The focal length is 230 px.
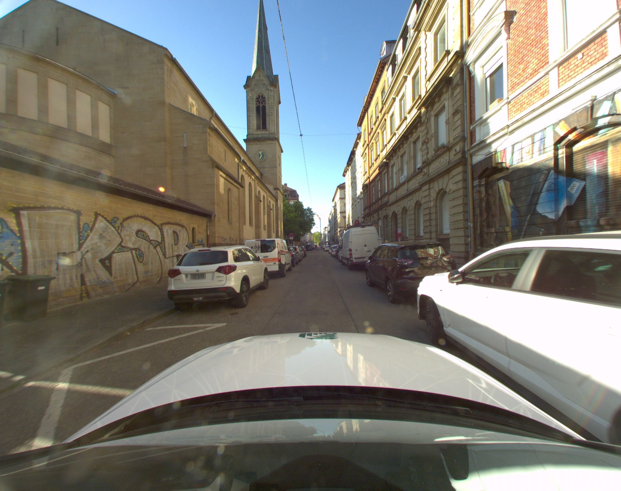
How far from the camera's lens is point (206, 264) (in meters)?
5.48

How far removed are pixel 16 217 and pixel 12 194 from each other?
48 centimetres

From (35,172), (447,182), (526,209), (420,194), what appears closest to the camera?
(35,172)

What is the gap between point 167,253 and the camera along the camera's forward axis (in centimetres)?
1006

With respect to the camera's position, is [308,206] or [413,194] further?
[308,206]

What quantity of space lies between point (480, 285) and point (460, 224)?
7645mm

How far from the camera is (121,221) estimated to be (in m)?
7.74

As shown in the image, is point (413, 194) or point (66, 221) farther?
point (413, 194)

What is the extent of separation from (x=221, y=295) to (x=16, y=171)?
5118mm

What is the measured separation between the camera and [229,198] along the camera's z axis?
16997 mm

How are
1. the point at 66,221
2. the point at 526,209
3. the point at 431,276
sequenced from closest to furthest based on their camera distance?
the point at 431,276
the point at 66,221
the point at 526,209

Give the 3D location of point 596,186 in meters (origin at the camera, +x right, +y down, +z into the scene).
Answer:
(6.21, -1.24, 5.12)

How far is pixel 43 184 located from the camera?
5.55m

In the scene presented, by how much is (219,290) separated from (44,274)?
3.87 m

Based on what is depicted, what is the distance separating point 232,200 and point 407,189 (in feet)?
40.2

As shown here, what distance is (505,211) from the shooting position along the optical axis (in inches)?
298

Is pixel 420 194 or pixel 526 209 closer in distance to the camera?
pixel 526 209

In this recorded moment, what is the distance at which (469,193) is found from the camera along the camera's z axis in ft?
28.8

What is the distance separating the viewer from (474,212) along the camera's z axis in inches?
341

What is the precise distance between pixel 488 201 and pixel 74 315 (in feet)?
40.2

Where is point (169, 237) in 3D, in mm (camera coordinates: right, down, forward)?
(-6439, -304, 10299)

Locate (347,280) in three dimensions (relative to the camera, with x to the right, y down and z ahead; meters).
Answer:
(1.38, 1.55, 9.99)

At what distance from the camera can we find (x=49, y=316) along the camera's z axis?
510 cm
